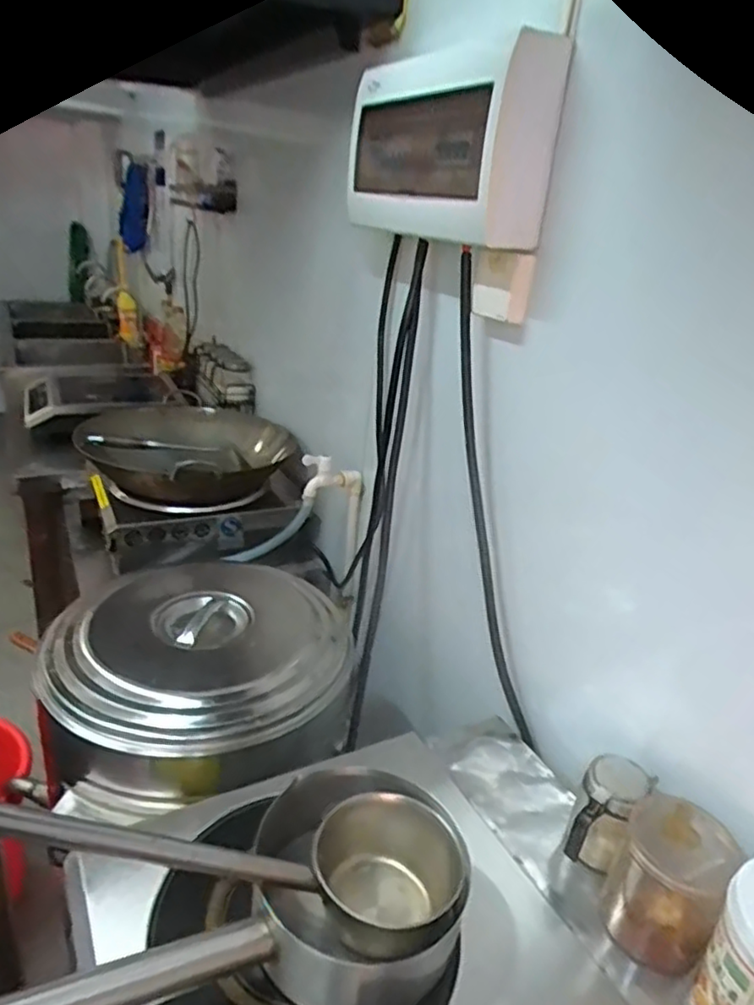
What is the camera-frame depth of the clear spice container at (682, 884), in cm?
67.3
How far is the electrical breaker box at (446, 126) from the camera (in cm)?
79.4
